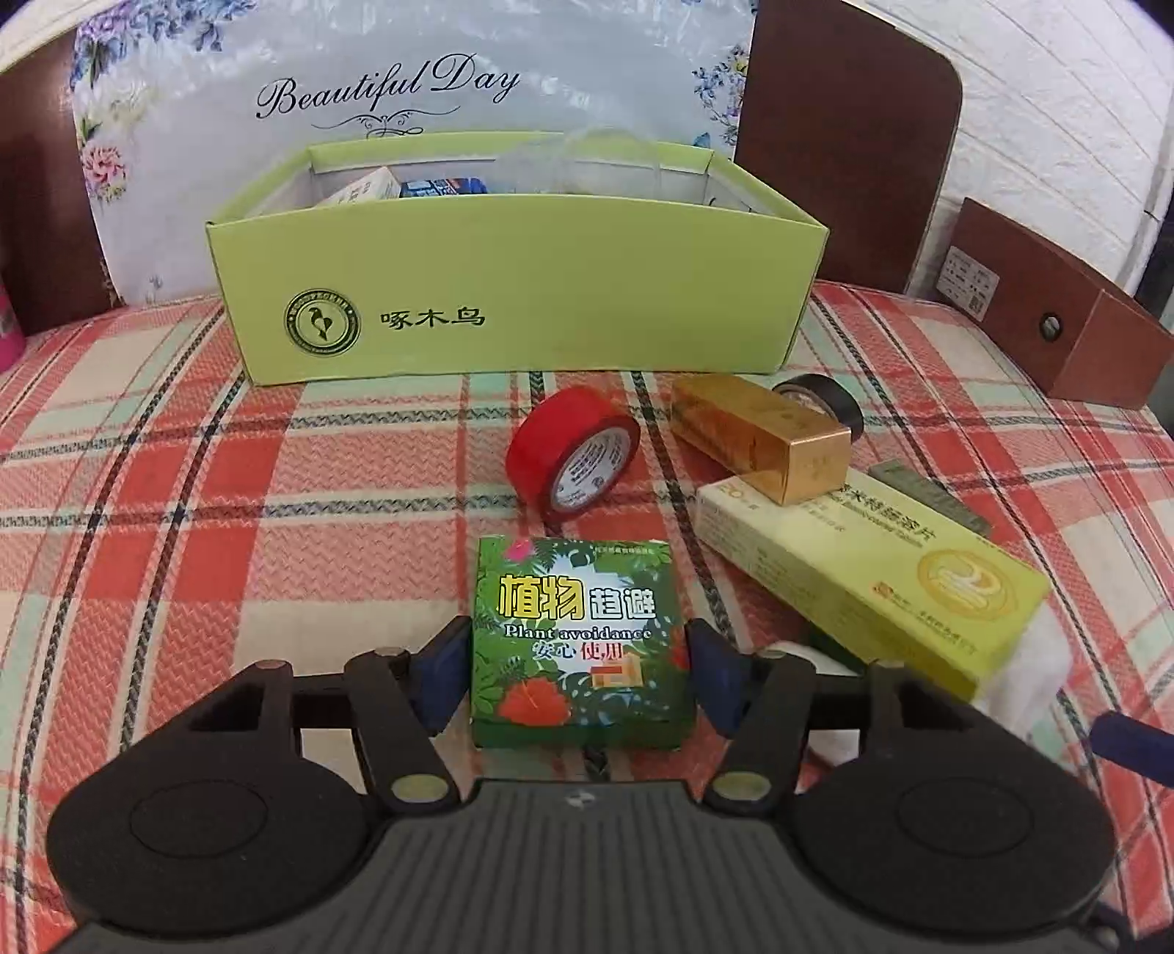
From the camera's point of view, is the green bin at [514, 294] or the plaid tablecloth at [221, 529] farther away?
My answer is the green bin.
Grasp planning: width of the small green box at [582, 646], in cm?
About 5.4 centimetres.
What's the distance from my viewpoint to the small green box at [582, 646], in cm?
Roughly 13.3 centimetres.
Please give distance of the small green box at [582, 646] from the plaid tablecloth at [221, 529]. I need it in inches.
Looks like 5.9 inches.
